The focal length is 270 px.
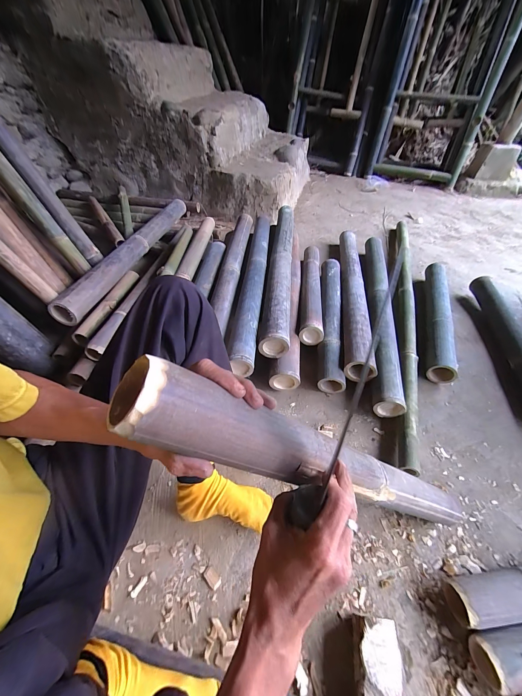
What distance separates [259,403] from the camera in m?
0.232

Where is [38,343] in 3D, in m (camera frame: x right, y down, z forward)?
(-0.618, -0.012, 0.737)

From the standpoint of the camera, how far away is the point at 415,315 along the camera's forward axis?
0.887 m

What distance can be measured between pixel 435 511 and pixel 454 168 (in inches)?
75.94

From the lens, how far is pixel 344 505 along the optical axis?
0.217 meters

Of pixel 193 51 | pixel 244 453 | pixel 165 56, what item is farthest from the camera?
pixel 193 51

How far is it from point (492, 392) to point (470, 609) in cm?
52.7

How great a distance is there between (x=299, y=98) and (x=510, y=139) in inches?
45.26

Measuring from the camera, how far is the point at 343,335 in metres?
0.778

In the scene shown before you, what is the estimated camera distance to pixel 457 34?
1.370 metres

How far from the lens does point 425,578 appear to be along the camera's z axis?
1.587 feet

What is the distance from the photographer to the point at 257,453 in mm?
222

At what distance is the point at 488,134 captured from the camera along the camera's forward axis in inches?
66.32

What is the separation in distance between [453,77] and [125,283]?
2139 mm

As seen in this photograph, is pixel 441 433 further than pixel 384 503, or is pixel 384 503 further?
pixel 441 433

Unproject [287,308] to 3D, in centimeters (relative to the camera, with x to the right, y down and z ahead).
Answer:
(7.6, -11.3, 76.5)

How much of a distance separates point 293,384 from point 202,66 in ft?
6.511

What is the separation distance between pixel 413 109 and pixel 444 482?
1939 mm

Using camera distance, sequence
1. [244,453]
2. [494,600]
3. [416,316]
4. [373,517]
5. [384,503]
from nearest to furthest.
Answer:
[244,453] → [384,503] → [494,600] → [373,517] → [416,316]

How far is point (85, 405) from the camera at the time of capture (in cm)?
28.8

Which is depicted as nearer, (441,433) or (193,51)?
(441,433)

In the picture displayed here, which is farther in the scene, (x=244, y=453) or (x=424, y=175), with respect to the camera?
(x=424, y=175)

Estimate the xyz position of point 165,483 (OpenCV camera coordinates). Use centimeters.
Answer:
(-21.2, 29.9, 58.6)
